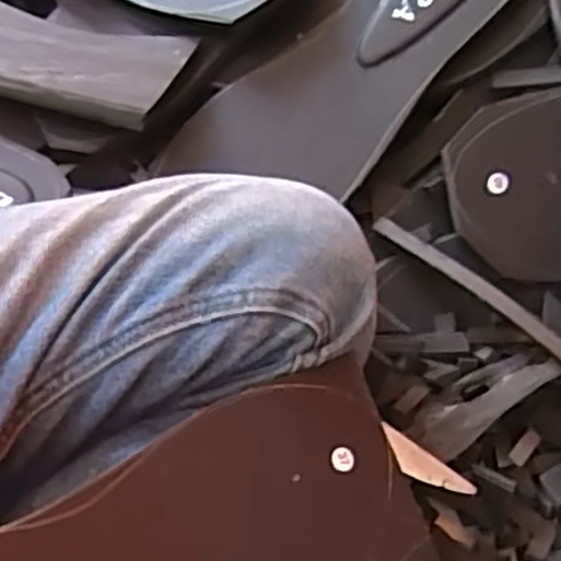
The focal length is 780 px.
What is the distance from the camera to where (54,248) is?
34.9cm

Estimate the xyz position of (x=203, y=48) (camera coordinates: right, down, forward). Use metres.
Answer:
(-0.047, -0.131, 0.486)

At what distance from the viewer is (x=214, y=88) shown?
0.500 meters

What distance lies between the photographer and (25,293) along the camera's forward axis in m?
0.340

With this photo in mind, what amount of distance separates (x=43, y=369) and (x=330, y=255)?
5.29 inches

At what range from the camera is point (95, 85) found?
18.63 inches

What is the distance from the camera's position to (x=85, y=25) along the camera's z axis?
50.4cm

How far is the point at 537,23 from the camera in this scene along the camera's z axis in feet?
1.560

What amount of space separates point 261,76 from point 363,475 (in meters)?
0.251

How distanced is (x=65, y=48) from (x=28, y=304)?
212 millimetres

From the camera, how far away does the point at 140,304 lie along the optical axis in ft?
1.106

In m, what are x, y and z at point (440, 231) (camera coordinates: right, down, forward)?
(0.088, -0.024, 0.469)

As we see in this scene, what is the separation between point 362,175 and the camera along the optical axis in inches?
18.71

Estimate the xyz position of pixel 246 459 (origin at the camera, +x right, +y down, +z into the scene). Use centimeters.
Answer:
(-1.4, 7.5, 32.1)

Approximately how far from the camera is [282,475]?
32.8 centimetres
